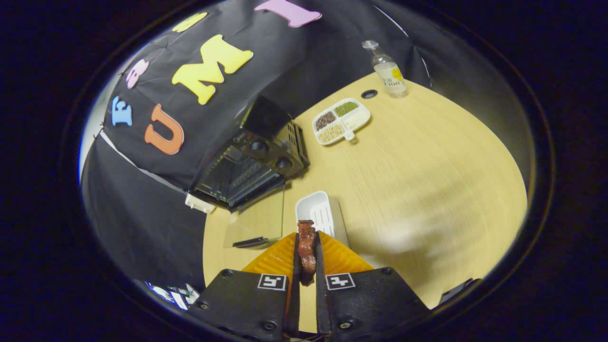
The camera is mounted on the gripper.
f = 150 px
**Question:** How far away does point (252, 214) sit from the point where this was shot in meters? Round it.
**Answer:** 0.44 m

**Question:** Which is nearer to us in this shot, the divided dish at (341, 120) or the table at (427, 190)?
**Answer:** The table

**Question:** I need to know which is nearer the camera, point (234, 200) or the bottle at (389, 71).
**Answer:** The bottle at (389, 71)

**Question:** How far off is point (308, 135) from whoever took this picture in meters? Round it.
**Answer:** 0.48 m

